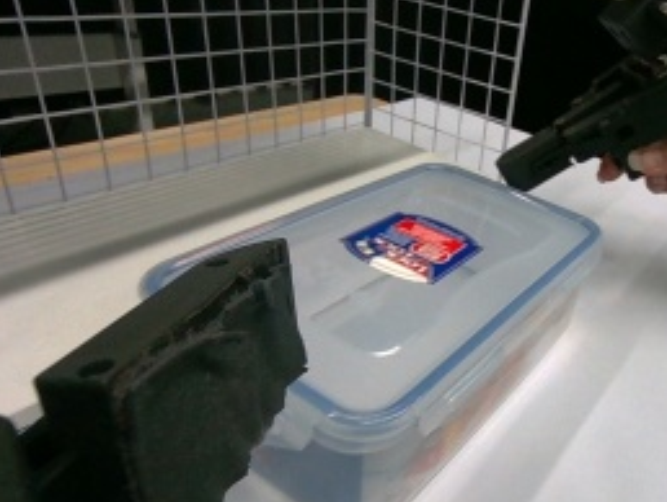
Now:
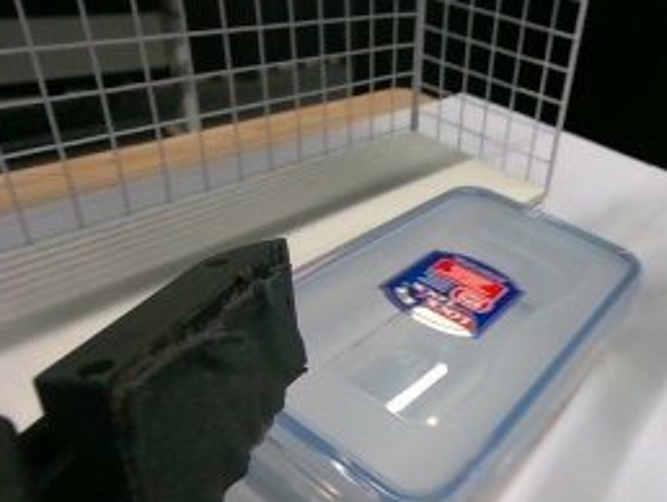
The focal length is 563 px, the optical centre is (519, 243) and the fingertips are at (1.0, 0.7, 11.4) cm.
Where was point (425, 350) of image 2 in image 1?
[381, 292]
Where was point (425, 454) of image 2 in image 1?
[375, 378]
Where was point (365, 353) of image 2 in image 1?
[322, 293]
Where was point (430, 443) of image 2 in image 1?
[381, 369]
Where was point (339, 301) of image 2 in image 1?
[300, 251]
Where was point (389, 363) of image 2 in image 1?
[345, 302]
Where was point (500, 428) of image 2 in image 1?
[451, 359]
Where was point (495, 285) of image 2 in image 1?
[454, 242]
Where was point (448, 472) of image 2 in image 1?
[397, 393]
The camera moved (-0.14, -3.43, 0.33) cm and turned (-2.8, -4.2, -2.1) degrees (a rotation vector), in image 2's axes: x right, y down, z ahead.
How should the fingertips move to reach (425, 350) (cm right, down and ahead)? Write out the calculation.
In image 1: (381, 292)
Lens distortion: small
Corrected for the turn = (381, 292) rotated by (2.8, 4.2, 2.1) degrees = (423, 260)
Disparity in y = 260 - 350 = -90 px
Pixels from centre = 260 - 243 = 17 px
Depth = (focal length * move down - pixels from centre * move ahead) / disparity = (563 * (-3.43) - 17 * 0.33) / (-90) = (-1931.09 - 5.61) / (-90) = -1936.7 / (-90) = 21.5 cm
Right of the camera = (x - centre x) * depth / focal length = (425 - 519) * 21.5 / 563 = -3.6 cm
Down from the camera = (y - centre y) * depth / focal length = (350 - 243) * 21.5 / 563 = 4.1 cm
From the fingertips = (right, down, depth) - fingertips = (-3.6, 4.1, 21.5) - (1.0, 0.7, 11.4) = (-4.6, 3.4, 10.1) cm
Between the fingers? no
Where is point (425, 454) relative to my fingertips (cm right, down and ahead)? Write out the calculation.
In image 1: (375, 378)
Lens distortion: small
Corrected for the turn = (375, 378) rotated by (2.8, 4.2, 2.1) degrees = (415, 343)
Disparity in y = 343 - 454 = -111 px
Pixels from centre = 343 - 243 = 100 px
Depth = (focal length * move down - pixels from centre * move ahead) / disparity = (563 * (-3.43) - 100 * 0.33) / (-111) = (-1931.09 - 33) / (-111) = -1964.09 / (-111) = 17.7 cm
Right of the camera = (x - centre x) * depth / focal length = (425 - 519) * 17.7 / 563 = -3.0 cm
Down from the camera = (y - centre y) * depth / focal length = (454 - 243) * 17.7 / 563 = 6.6 cm
From the fingertips = (right, down, depth) - fingertips = (-3.0, 6.6, 17.7) - (1.0, 0.7, 11.4) = (-4.0, 5.9, 6.3) cm
Between the fingers? no
